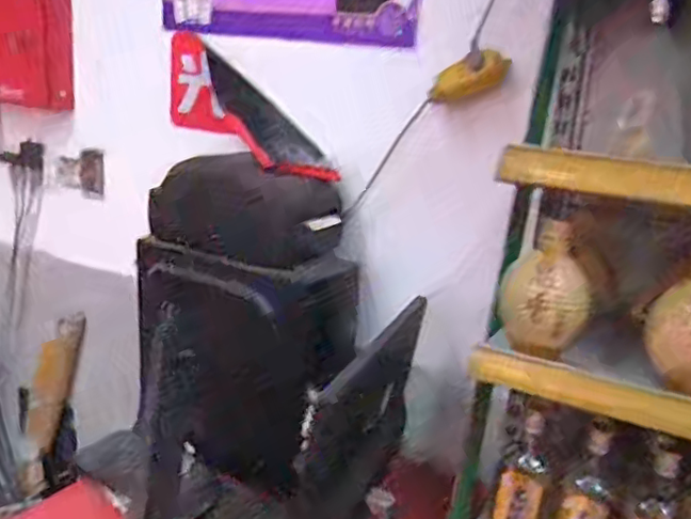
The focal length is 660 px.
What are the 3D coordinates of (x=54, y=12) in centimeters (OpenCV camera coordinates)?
(-64.0, -54.5, 147.6)

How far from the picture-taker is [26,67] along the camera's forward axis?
5.129 feet

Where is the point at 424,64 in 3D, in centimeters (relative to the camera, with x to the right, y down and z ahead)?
(13.3, -32.4, 109.6)

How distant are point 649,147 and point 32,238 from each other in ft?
5.181

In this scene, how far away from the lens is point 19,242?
178.2 centimetres

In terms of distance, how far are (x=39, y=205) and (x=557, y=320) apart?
1.480 meters

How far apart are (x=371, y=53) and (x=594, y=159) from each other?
1.678 feet

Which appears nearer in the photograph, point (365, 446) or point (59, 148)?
point (365, 446)

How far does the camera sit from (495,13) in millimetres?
1016

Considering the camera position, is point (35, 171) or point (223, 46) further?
point (35, 171)

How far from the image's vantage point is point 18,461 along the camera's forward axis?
6.385 feet

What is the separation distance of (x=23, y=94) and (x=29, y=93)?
19 millimetres

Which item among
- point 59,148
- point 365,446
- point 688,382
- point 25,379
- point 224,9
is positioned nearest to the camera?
point 688,382

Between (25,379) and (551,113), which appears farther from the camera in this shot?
(25,379)

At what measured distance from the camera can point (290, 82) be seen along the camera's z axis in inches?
51.03

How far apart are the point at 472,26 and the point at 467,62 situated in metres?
0.055

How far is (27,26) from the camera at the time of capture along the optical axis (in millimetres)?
1510

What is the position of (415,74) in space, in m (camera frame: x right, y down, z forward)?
(0.119, -0.313, 1.114)

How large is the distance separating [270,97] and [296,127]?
0.269 feet

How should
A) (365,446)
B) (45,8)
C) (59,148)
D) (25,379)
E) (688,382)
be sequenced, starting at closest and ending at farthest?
(688,382)
(365,446)
(45,8)
(59,148)
(25,379)

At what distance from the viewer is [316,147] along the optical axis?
51.17 inches

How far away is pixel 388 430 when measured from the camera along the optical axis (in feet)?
3.556

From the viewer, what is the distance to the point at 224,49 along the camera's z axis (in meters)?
1.338
